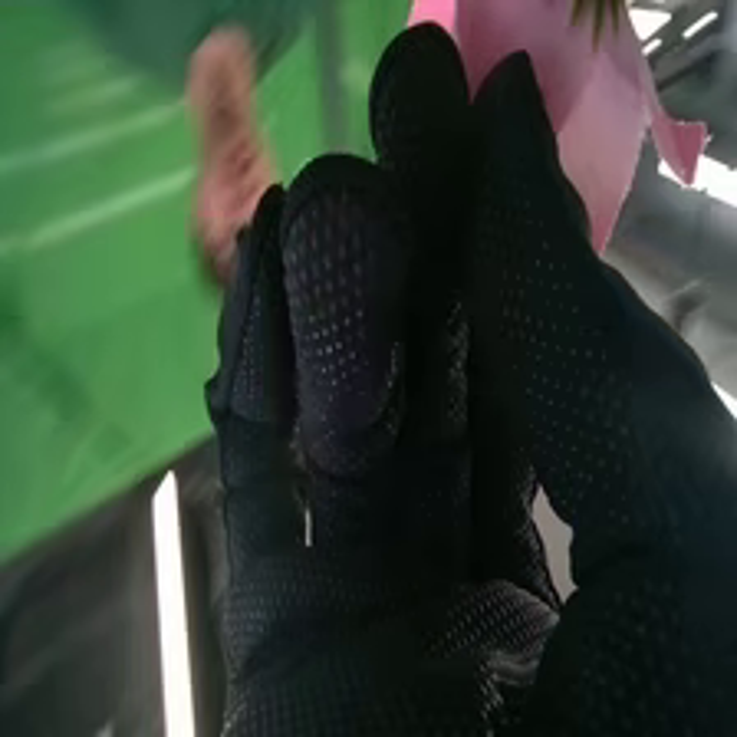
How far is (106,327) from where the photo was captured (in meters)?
1.094

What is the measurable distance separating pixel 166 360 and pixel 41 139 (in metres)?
0.444

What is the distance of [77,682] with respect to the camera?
1813mm

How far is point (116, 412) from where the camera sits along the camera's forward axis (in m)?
1.165

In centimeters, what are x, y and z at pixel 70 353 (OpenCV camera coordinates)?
(-87.2, -2.0, 106.6)

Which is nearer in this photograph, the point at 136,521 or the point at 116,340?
the point at 116,340

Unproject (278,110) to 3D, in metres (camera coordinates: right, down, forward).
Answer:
(-0.269, -0.411, 1.060)

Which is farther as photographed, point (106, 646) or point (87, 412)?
point (106, 646)

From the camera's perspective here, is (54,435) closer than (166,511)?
Yes

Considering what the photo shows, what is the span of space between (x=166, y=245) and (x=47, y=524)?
0.648 metres

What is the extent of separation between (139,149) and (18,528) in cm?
78.8

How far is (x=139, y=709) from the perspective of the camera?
1775 mm

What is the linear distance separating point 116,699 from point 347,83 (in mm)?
1934

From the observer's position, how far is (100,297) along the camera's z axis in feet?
3.494

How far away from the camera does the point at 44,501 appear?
1.150 metres

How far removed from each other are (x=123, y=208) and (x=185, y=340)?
0.282 metres

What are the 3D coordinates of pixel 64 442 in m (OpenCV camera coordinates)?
(-0.939, 0.132, 1.122)

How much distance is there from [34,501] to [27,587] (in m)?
1.252

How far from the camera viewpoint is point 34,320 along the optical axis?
3.294 ft

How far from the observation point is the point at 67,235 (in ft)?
3.239

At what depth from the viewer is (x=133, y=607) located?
6.393ft
